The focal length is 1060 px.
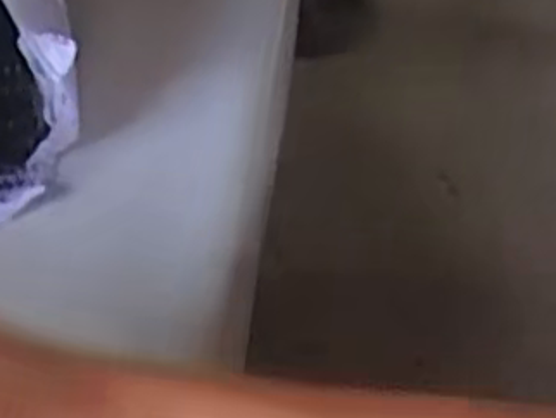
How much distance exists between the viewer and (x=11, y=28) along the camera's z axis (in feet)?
1.769

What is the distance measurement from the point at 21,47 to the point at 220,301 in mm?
169

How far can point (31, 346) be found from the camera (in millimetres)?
350

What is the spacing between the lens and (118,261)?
55.5cm

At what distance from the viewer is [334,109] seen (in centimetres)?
185.5

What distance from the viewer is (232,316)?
0.557 meters

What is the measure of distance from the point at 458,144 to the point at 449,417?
154.9 cm

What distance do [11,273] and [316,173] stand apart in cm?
123.5

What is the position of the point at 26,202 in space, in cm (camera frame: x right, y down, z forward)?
(-13.4, -0.3, 56.1)

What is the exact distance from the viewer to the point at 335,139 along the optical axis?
5.926 feet

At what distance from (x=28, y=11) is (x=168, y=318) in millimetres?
174

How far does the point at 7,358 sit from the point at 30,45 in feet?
0.822

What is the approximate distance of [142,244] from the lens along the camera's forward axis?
0.563 m

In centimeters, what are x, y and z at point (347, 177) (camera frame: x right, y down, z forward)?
(11.5, -5.4, 178.4)

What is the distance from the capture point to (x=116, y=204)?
576mm

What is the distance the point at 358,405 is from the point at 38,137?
269 millimetres

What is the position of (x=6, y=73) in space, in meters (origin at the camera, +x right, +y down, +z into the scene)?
(-0.145, -0.072, 0.553)

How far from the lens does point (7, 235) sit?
55.3 cm
